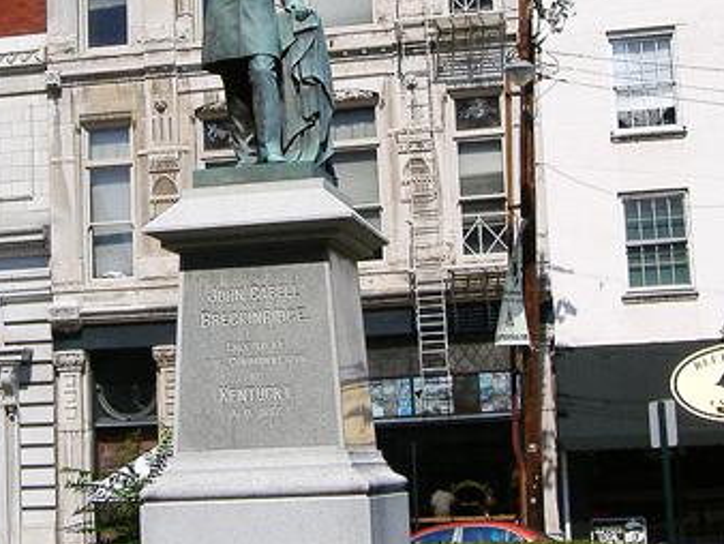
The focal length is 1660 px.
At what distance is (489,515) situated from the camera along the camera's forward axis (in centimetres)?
2917

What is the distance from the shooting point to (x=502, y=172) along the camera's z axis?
29.8 m

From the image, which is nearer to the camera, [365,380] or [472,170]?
[365,380]

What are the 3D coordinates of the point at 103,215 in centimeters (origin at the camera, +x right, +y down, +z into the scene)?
(-483, -106, 3098)

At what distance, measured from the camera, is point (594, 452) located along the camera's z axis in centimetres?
2960

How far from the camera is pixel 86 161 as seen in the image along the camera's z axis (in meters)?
31.0

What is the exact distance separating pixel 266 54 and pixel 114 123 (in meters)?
18.5

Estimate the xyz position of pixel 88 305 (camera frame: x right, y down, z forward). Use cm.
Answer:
(-501, 61, 3043)

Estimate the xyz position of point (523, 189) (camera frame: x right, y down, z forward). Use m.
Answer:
(2.60, -1.33, 26.85)

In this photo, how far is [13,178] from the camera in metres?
31.5

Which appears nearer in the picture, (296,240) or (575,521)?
(296,240)

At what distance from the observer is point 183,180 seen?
30.4 metres

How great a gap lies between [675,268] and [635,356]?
181 cm

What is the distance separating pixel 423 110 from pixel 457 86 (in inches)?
29.1

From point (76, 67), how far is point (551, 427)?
10990 mm

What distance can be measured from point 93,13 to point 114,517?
11726 mm

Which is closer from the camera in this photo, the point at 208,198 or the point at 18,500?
the point at 208,198

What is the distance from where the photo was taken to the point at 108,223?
3083 centimetres

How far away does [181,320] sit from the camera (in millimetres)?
12473

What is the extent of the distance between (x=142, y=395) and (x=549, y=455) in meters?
7.49

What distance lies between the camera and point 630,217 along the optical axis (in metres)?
30.0
